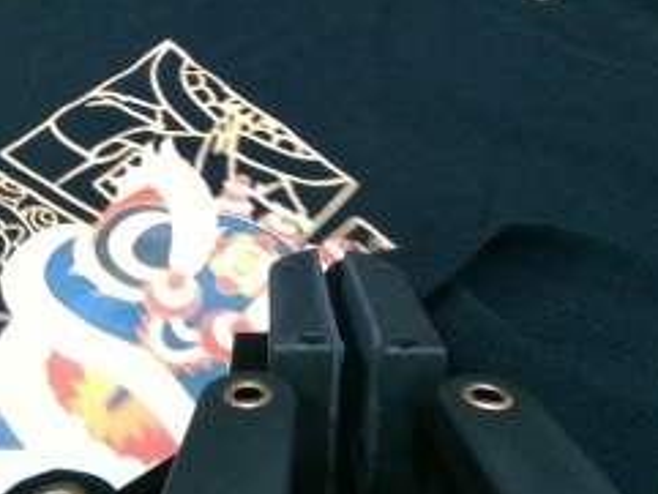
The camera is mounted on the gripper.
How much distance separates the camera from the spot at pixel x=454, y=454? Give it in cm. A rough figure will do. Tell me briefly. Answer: The depth of the spot at pixel x=454, y=454 is 7 cm.
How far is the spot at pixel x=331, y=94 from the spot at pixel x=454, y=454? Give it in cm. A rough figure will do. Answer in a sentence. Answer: The Euclidean distance from the spot at pixel x=331, y=94 to the spot at pixel x=454, y=454 measures 16 cm.
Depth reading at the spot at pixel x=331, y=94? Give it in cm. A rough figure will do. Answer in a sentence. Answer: The camera's distance to the spot at pixel x=331, y=94 comes out to 21 cm.
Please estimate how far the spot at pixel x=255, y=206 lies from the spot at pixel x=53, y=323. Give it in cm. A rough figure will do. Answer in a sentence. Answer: A straight line from the spot at pixel x=255, y=206 to the spot at pixel x=53, y=323 would be 7 cm long.
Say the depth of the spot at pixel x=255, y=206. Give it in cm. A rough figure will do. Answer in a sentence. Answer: Seen from the camera, the spot at pixel x=255, y=206 lies at a depth of 18 cm.
